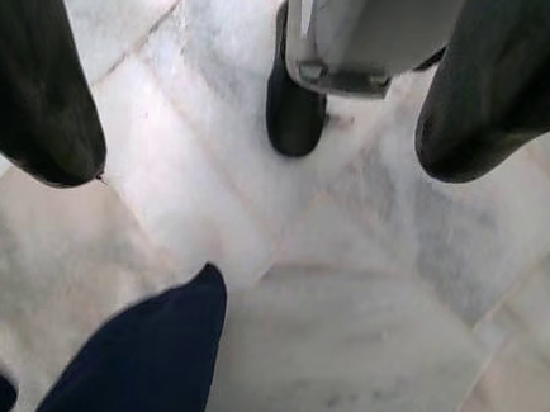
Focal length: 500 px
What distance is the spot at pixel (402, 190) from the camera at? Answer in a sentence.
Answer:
In this image, the depth of the spot at pixel (402, 190) is roughly 61.1 cm.
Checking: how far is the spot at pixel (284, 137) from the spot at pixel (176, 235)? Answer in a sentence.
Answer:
distance from the spot at pixel (284, 137) to the spot at pixel (176, 235) is roughly 16.7 cm
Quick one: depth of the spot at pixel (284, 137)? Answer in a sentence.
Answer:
In this image, the depth of the spot at pixel (284, 137) is roughly 56.8 cm.
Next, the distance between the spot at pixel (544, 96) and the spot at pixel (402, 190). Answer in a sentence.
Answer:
The distance of the spot at pixel (544, 96) from the spot at pixel (402, 190) is about 55.5 cm.
